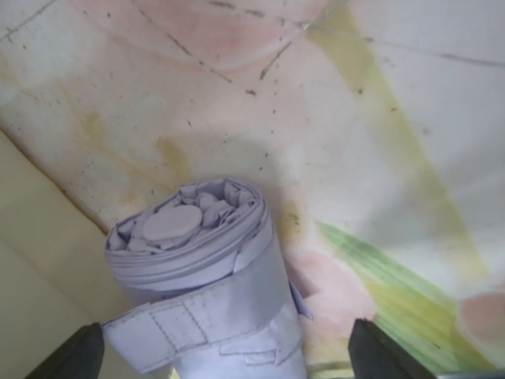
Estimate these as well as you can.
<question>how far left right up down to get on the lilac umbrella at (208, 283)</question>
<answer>Left by 0.2 inches, up by 0.7 inches.</answer>
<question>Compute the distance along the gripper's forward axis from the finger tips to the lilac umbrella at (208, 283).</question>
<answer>Roughly 0.3 inches.</answer>
